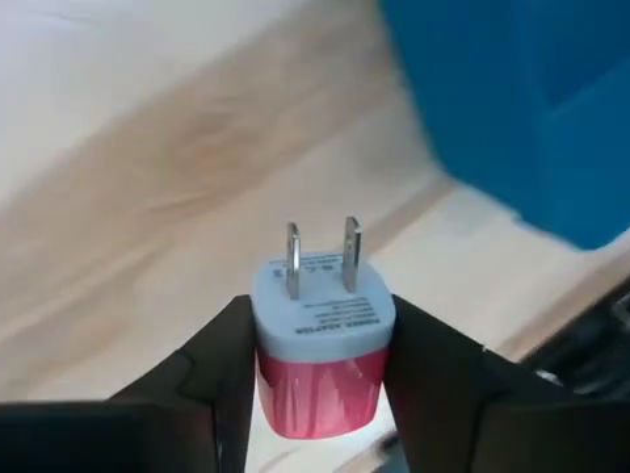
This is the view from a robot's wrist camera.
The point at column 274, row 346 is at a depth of 83 mm.
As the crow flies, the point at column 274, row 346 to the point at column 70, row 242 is 103 mm.
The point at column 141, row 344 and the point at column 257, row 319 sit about 106 mm from each other.
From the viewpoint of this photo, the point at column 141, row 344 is 171 mm away.
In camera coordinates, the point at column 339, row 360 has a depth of 86 mm.
